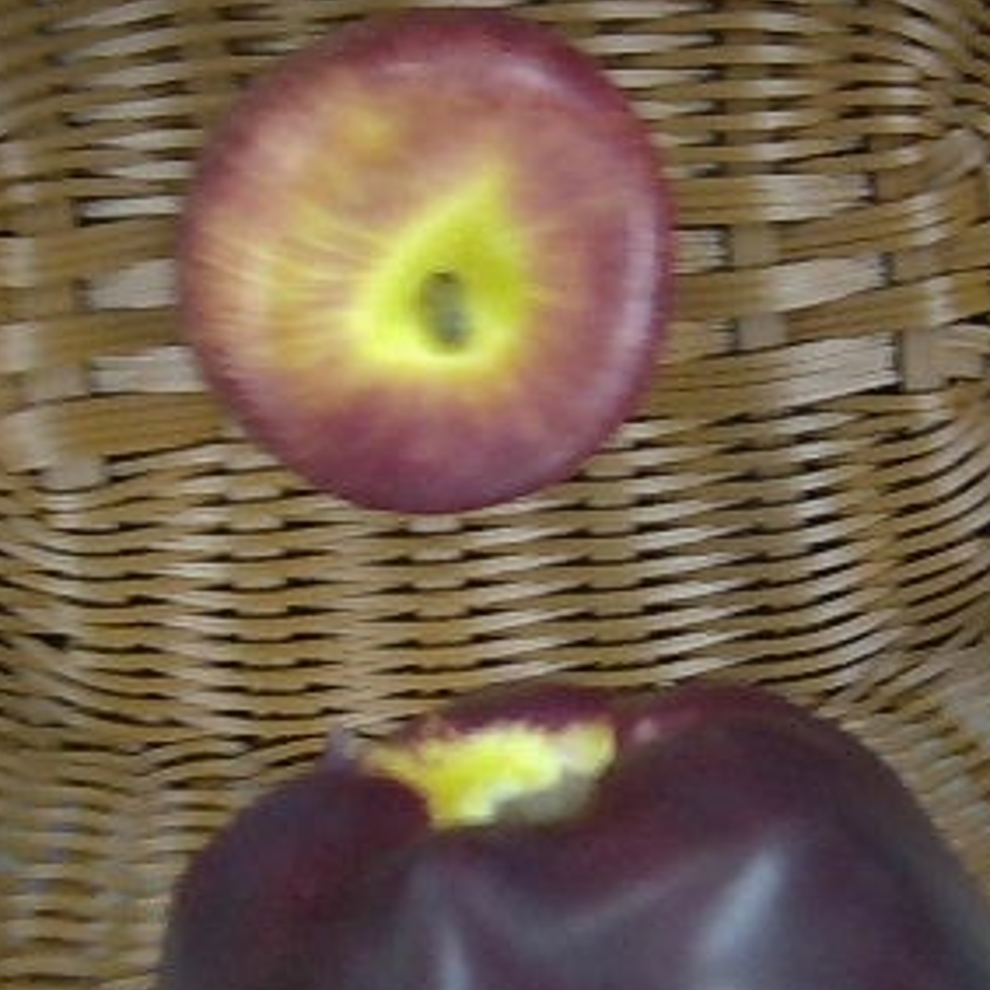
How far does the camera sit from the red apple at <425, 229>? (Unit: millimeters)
Somewhere near 227 millimeters.

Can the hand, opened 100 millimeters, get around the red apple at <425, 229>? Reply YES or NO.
YES

